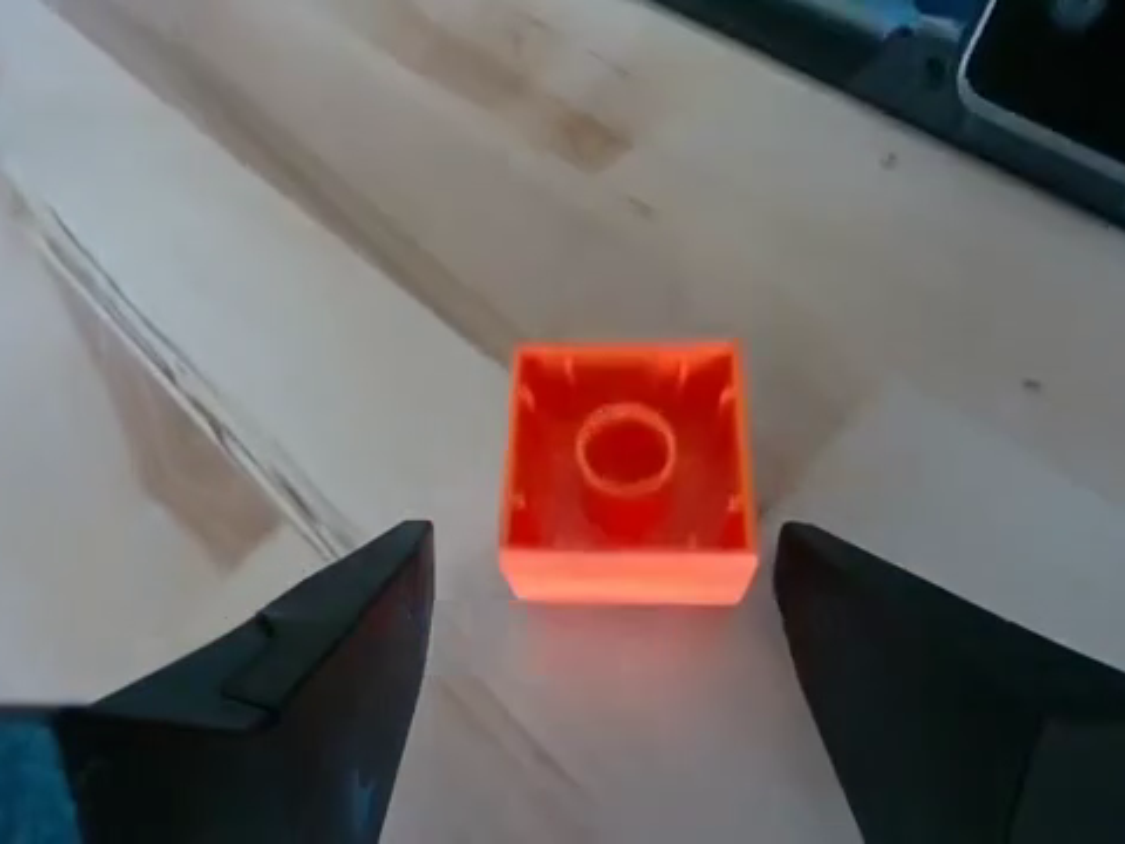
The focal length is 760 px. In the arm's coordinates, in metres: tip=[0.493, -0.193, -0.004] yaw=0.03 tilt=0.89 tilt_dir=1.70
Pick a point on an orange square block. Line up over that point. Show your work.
Orange square block: at (626, 507)
Spot straight below the gripper: (621, 561)
Error right in the image ≈ 0.002 m
Error up in the image ≈ 0.000 m
Image right, in the arm's axes = (cos(yaw), sin(yaw)) = (cos(0.03), sin(0.03)) = (1.000, 0.030)
Image up, in the arm's axes = (-sin(yaw), cos(yaw)) = (-0.030, 1.000)
Move = error right · image right + error up · image up = 0.002 · (1.000, 0.030) + 0.000 · (-0.030, 1.000) = (0.002, 0.000) m
Goal = tip + move = (0.493, -0.193) + (0.002, 0.000) = (0.495, -0.193) m
Length of the move = √(0.002² + 0.000²) = 0.002 m
Lined up already (within 0.02 m)? 0.002 < 0.02, so yes
